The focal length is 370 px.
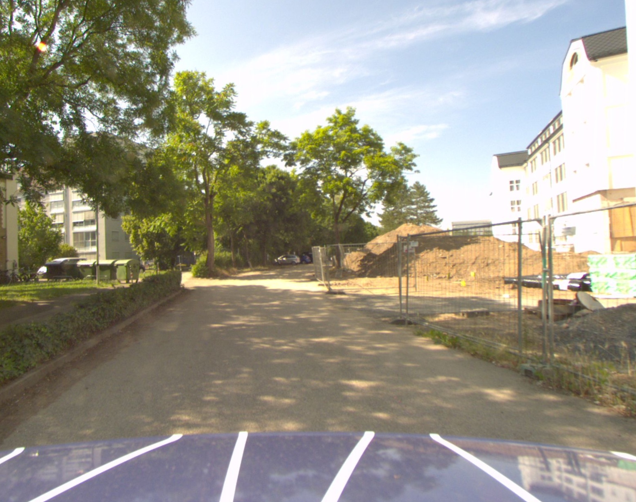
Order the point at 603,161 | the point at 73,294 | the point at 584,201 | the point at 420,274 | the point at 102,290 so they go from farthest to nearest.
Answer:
1. the point at 584,201
2. the point at 603,161
3. the point at 420,274
4. the point at 102,290
5. the point at 73,294

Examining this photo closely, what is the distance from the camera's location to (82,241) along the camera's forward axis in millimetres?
48722

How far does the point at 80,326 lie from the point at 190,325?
10.6ft

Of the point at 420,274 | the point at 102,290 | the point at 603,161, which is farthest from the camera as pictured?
the point at 603,161

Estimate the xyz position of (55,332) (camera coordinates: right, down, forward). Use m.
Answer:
(-4.18, 1.31, 5.25)

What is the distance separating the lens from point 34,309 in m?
9.91

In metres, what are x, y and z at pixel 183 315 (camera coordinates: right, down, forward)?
(-3.92, 1.88, 10.22)

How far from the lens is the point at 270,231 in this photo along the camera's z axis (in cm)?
3762

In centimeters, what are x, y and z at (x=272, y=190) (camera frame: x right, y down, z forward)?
(-465, -586, 3597)

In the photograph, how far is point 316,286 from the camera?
1978 centimetres

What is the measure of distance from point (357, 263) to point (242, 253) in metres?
16.4

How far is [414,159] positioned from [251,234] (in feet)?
52.6

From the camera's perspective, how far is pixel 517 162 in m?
79.1

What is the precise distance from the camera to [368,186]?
27.7m

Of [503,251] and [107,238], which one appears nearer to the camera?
[503,251]

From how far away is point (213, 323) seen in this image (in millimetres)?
9279

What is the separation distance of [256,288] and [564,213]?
5318cm

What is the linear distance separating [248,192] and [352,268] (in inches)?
406

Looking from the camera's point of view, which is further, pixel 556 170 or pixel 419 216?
pixel 419 216

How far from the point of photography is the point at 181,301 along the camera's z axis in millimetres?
13255

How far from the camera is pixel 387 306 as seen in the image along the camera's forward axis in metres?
13.5

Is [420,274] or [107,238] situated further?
[107,238]

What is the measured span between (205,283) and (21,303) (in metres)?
11.6
